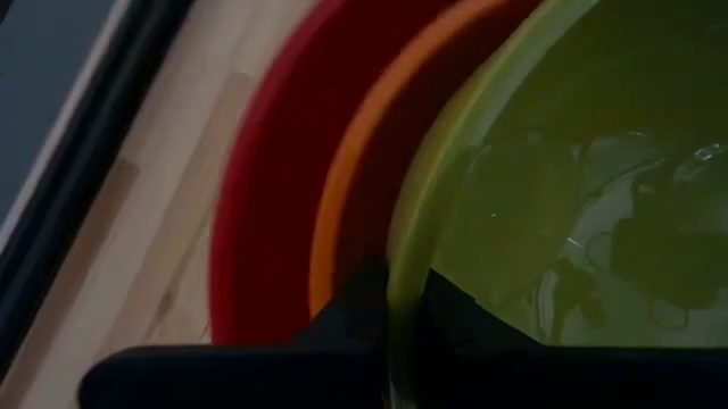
[request] What is the true 3D distance from the point at (549, 169) to the point at (129, 170) (mm)? Answer in JSON.
[reply] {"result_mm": 217}
[request] From where this photo was taken, how far away is the point at (129, 170) (mm)? Answer in JSON.
[reply] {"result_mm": 209}
[request] Tell me how far into the scene the point at (106, 324) sits, measured from the camera. Give it in mm. Answer in JSON.
[reply] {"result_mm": 212}
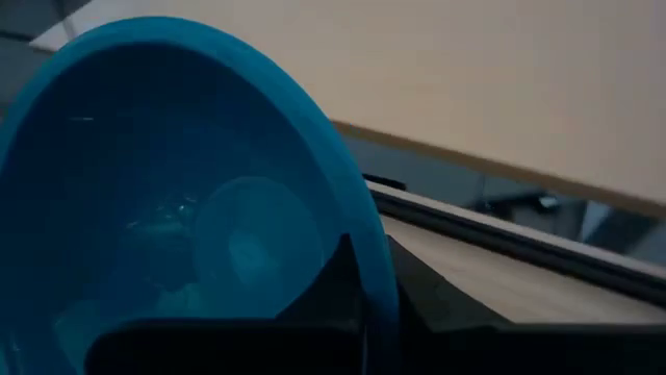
[request] What is the true 3D distance from the point at (596, 319) to the point at (298, 235) (mm)? Answer in JSON.
[reply] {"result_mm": 313}
[request] From where this photo was taken, how far away is the point at (298, 235) (mm)? Answer in JSON.
[reply] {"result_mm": 129}
[request] Tell me how far into the scene the point at (157, 263) sits, measured from the camera. Give it in mm. Answer in JSON.
[reply] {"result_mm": 144}
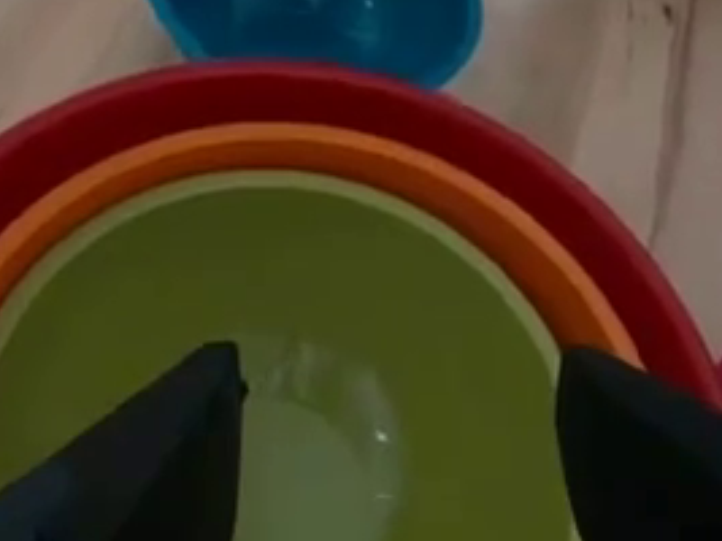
[request] What is the true 3D distance from the point at (263, 271) to the point at (498, 33) (mm)? Answer in JSON.
[reply] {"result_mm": 245}
[request] From where this photo was taken, how far away is the point at (128, 539) (mm)? Answer in JSON.
[reply] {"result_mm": 62}
[request] Tell me how far into the scene the point at (455, 309) sits, measured from the camera. Give it in mm. Answer in JSON.
[reply] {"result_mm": 303}
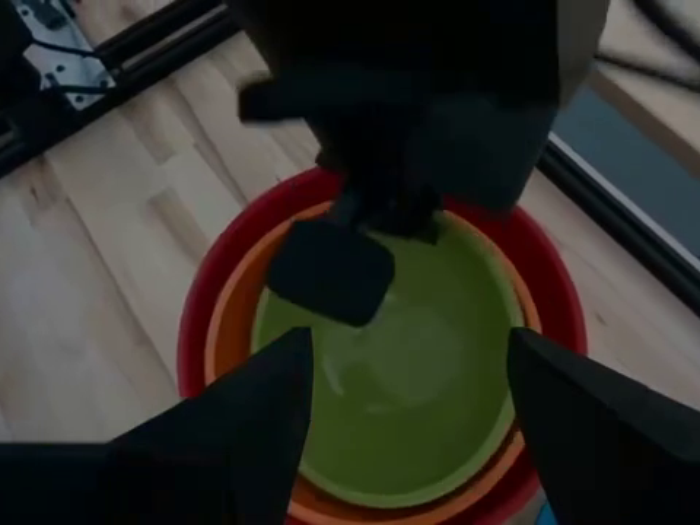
[request] What is the true 3D distance from the point at (422, 181) to the point at (308, 199) (mm)? Answer in JSON.
[reply] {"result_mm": 142}
[request] From where this photo was taken, how far away is the point at (422, 181) (mm)? Answer in JSON.
[reply] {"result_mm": 225}
[request] Tell me how far into the scene the point at (114, 209) sits, measured from the camera. Give it in mm. Answer in JSON.
[reply] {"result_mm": 494}
